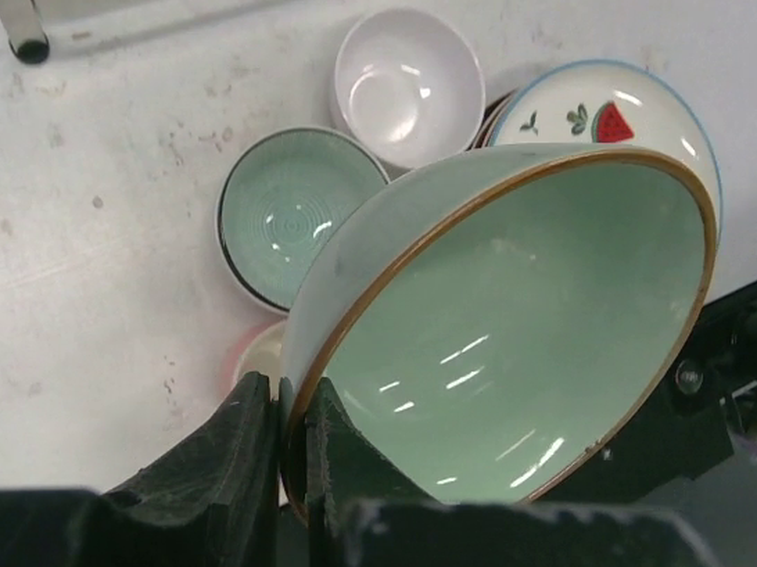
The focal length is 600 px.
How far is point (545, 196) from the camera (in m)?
0.149
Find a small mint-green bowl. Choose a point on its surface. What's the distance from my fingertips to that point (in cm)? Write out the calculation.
Where the fingertips would meet: at (292, 386), depth ≈ 14.9 cm
Small mint-green bowl: at (290, 212), depth ≈ 38.6 cm
Ahead = object depth - fingertip depth = 38.6 - 14.9 = 23.7 cm
Right of the fingertips ≈ -0.9 cm
Down from the fingertips ≈ -8.4 cm
Distance = sqrt(ahead^2 + right^2 + down^2) = sqrt(23.7^2 + (-0.9)^2 + (-8.4)^2) = 25.2 cm
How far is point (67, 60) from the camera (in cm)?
38.9
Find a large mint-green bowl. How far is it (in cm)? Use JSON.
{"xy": [503, 325], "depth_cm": 18.2}
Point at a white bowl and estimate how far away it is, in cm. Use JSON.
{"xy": [406, 86], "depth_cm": 45.3}
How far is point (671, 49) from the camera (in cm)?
53.2
